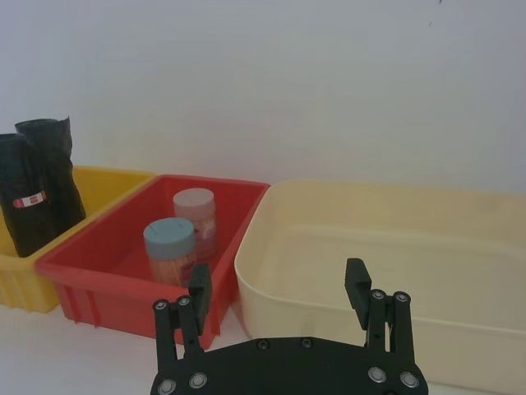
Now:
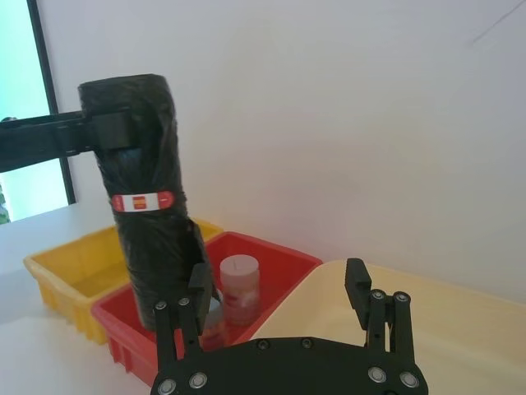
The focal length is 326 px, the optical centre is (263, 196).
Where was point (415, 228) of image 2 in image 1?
[345, 142]
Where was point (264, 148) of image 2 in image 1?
[187, 82]
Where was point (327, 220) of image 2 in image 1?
[262, 148]
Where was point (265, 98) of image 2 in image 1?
[182, 25]
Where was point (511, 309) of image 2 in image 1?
[427, 191]
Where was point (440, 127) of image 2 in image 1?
[362, 44]
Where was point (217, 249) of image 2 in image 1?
[155, 193]
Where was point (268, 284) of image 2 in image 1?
[216, 219]
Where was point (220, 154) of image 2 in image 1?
[134, 94]
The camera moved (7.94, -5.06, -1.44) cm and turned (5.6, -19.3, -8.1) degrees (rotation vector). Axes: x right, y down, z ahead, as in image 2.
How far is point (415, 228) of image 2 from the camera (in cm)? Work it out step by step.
In image 1: (345, 142)
Lens distortion: small
With the camera's turn undone = (345, 142) rotated by (-5.6, 19.3, 8.1) degrees = (482, 191)
Shift in x = 482 - 415 = 67 px
Pixels from centre = 482 - 263 = 219 px
Depth = (focal length × move right - pixels from centre × move ahead) / shift = (326 × 7.94 - 219 × (-1.44)) / 67 = (2588.44 - (-315.36)) / 67 = 2903.8 / 67 = 43.3 cm
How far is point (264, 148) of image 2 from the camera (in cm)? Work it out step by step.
In image 1: (187, 82)
Lens distortion: small
With the camera's turn undone = (187, 82) rotated by (-5.6, 19.3, 8.1) degrees = (312, 117)
Shift in x = 312 - 264 = 48 px
Pixels from centre = 312 - 263 = 49 px
Depth = (focal length × move right - pixels from centre × move ahead) / shift = (326 × 7.94 - 49 × (-1.44)) / 48 = (2588.44 - (-70.56)) / 48 = 2659 / 48 = 55.4 cm
